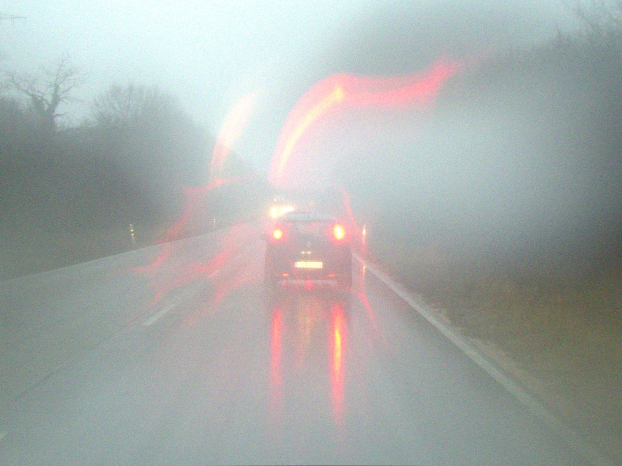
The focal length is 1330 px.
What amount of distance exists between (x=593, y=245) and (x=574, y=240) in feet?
3.99

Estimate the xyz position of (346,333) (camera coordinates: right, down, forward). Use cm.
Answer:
(64, 181, 2408)

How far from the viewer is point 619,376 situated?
12378mm

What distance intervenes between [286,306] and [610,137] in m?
7.85

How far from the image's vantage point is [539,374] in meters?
12.8

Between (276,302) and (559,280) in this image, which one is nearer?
(276,302)

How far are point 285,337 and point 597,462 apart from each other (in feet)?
52.8

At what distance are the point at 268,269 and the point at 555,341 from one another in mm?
9689

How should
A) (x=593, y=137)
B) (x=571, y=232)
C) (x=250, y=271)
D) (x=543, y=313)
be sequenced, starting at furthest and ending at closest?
(x=571, y=232), (x=593, y=137), (x=250, y=271), (x=543, y=313)

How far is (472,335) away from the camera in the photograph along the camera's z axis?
16593mm

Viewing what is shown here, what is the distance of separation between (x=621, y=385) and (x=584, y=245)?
20.3m

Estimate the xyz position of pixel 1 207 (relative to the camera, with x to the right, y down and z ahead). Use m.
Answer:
(-9.88, -0.81, 42.55)

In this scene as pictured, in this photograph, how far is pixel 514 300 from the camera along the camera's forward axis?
68.1 feet

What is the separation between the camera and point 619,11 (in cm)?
4385

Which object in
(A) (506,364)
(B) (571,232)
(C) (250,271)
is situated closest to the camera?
(A) (506,364)

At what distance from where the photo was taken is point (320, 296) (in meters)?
24.3

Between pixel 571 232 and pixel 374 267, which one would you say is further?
pixel 571 232

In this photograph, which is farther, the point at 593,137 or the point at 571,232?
the point at 571,232

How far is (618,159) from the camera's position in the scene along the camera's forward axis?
27.1 m

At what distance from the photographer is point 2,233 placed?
43.0 m

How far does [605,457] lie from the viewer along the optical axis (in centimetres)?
849

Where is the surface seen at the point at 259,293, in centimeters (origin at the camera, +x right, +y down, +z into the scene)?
(-93, 109, 2418)

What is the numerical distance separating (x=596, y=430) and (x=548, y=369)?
3.26 meters
